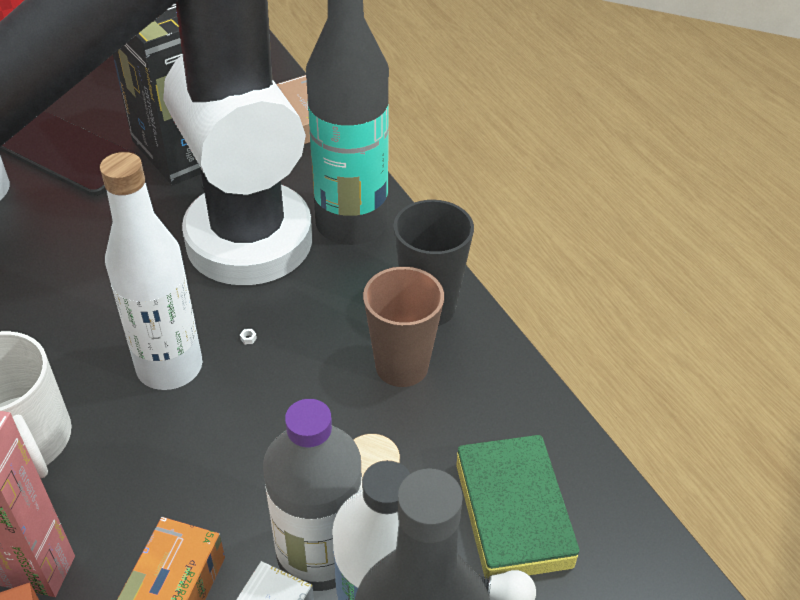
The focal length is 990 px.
Q1. Quick one: depth of the bottle at [309, 490]?
Options: 44.6 centimetres | 65.9 centimetres | 20.4 centimetres | 30.2 centimetres
A1. 65.9 centimetres

Q2. Give me the range from the camera to the cup at [399, 340].
Options: 123.6 centimetres | 82.9 centimetres
A2. 82.9 centimetres

Q3. am i right that pixel [384, 214] is further from camera than the mug at [39, 404]
Options: Yes | No
A3. Yes

Q4. Hey, which is nearer the camera, pixel [295, 96] or pixel [204, 125]?
Options: pixel [295, 96] | pixel [204, 125]
A4. pixel [204, 125]

Q5. Need depth of pixel [401, 306] from the camera.
Options: 88.3 centimetres | 45.9 centimetres
A5. 88.3 centimetres

Q6. Tell me the distance between the camera and pixel [3, 315].
Options: 184.2 centimetres | 47.9 centimetres | 24.4 centimetres | 93.9 centimetres
A6. 93.9 centimetres

